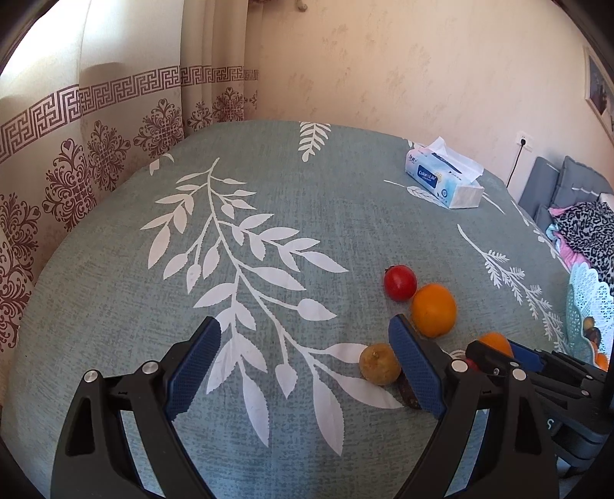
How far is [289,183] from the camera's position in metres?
0.30

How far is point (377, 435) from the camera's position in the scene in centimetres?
10.6

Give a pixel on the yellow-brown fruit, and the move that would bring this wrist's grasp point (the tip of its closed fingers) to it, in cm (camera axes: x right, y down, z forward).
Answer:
(378, 363), offset (4.4, 3.0, -0.6)

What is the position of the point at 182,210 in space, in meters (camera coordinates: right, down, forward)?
(-0.133, -0.047, 0.231)

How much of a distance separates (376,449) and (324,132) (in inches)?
19.08

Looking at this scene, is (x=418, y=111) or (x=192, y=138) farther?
(x=418, y=111)

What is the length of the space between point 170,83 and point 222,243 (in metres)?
0.40

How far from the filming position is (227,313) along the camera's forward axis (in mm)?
160

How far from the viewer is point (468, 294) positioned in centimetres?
19.2

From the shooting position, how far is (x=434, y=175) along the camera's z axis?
310 millimetres

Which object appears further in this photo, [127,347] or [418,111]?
[418,111]

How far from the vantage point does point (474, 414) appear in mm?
43

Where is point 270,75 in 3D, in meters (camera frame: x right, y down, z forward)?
(-0.150, -0.783, 0.816)

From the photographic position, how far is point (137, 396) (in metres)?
0.05

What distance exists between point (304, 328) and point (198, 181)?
23.2 cm

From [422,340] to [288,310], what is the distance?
104mm

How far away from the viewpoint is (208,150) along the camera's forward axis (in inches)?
14.15

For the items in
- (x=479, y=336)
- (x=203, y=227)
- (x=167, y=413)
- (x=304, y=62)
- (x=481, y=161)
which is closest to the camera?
(x=167, y=413)
